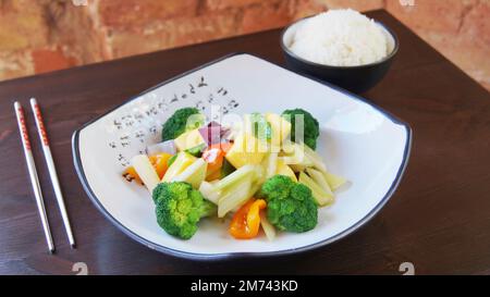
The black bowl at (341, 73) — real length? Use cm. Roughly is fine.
10 cm

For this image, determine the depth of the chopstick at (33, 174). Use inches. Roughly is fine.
28 in

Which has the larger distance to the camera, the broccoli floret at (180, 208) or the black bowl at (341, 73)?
the black bowl

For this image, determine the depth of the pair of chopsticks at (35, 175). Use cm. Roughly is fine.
72 cm

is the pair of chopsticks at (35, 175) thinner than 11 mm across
no

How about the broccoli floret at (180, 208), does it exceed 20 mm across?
yes

